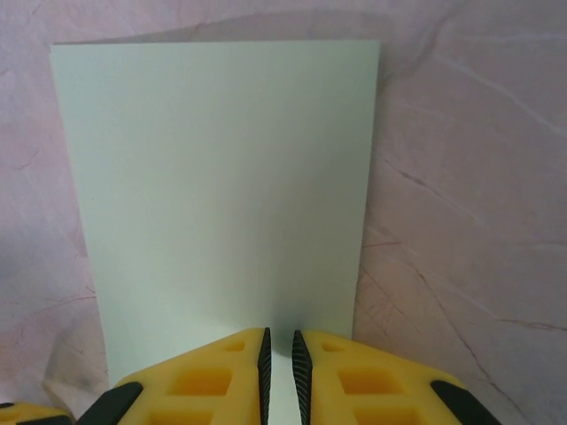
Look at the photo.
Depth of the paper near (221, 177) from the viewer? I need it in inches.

Approximately 3.4 in.

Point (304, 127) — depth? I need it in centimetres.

Estimated at 7.3 cm.

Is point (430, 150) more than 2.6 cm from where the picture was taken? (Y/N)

Y

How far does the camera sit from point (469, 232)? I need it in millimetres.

65 mm or so.

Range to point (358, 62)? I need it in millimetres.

Its depth is about 64 mm.

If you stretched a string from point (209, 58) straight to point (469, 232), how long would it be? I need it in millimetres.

65 mm or so.

